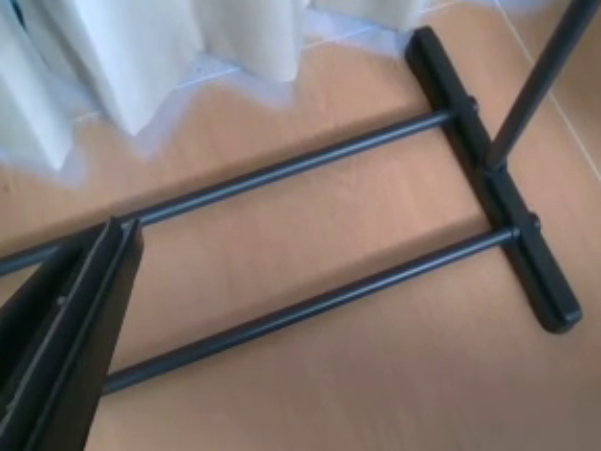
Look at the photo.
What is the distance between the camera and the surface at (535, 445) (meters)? 0.698 m.
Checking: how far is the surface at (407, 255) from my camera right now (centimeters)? Close to 78.2 cm.
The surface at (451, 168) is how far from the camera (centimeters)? I'd say 82.5 cm.
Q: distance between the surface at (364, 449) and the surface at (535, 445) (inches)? ~7.2 in
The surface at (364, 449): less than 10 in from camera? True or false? False.
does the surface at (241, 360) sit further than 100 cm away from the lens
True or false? False.
